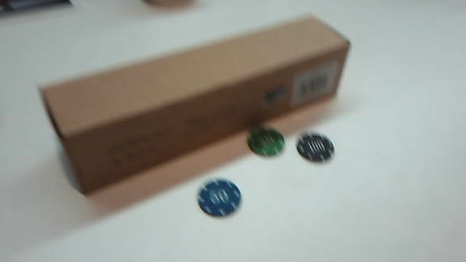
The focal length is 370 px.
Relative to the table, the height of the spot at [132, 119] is sixty-three millimetres.
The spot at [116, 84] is sixty-eight millimetres above the table.
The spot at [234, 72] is sixty-eight millimetres above the table.
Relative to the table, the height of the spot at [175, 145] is eighteen millimetres.
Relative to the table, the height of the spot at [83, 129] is sixty-seven millimetres.
